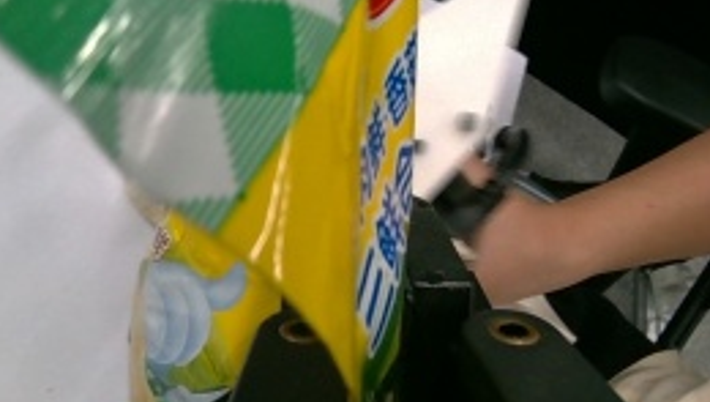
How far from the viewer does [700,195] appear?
13.23 inches

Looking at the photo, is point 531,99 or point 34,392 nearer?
point 34,392

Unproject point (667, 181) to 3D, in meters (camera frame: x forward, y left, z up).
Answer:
(0.338, -0.171, 0.010)

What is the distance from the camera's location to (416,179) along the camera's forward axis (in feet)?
0.620

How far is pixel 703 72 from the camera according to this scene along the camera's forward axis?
0.467 m

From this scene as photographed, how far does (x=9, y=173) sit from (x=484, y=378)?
0.304 meters

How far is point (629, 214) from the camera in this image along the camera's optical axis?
13.08 inches

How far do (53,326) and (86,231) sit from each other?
54mm

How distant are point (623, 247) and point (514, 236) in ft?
0.216

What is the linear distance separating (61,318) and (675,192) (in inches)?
12.87

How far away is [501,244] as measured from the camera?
0.314 metres

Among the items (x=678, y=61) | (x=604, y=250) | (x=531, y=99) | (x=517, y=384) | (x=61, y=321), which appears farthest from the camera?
(x=531, y=99)

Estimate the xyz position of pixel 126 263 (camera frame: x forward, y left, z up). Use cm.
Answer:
(29.9, 11.9, -3.3)

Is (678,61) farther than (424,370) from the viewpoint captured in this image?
Yes

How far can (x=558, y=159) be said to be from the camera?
1.670 m

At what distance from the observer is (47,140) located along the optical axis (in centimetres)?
31.7

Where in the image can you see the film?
(334,176)

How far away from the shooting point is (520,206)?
32.3cm
